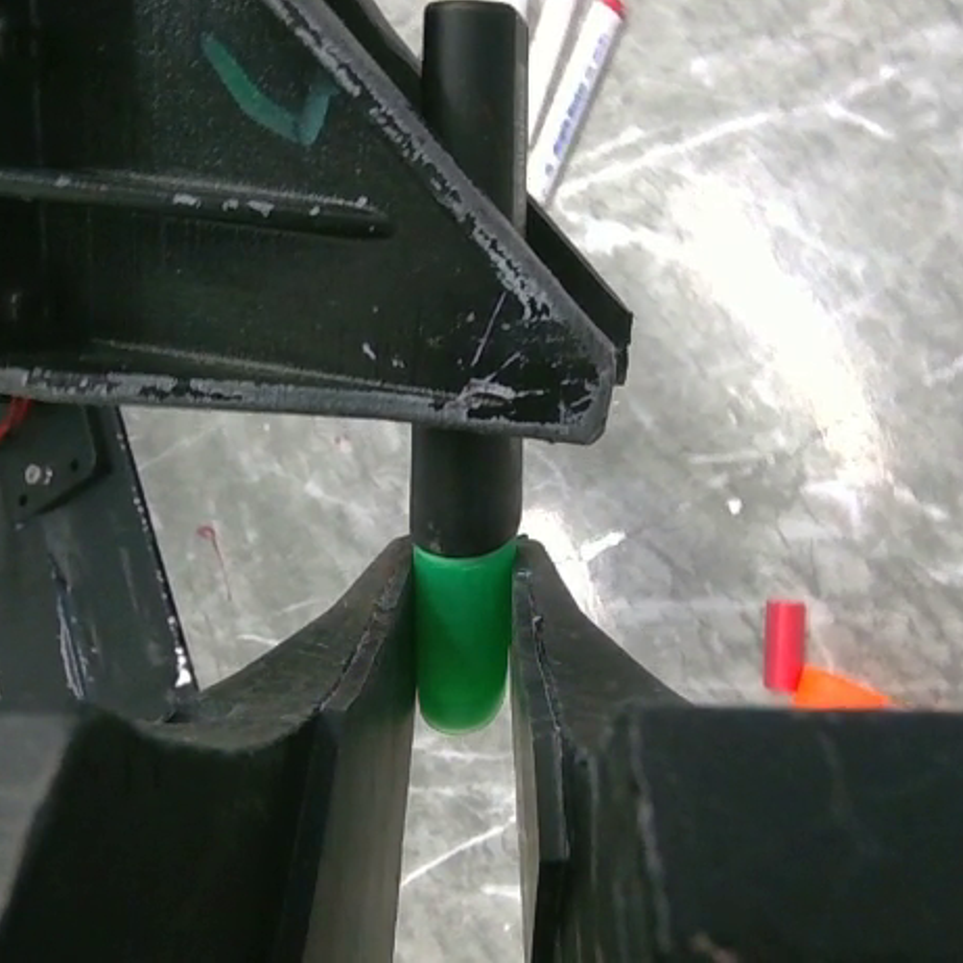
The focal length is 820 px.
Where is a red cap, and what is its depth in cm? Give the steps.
Pixel: (786, 617)
Edges: (785, 600), (785, 692)
Apparent span = 692 - 600 = 92 px
True span ~ 3.0 cm
Depth = focal length * true span / apparent span = 820 * 3.0 / 92 = 26.7 cm
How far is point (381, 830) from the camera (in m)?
0.10
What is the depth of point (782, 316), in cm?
30.4
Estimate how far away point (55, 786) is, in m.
0.03
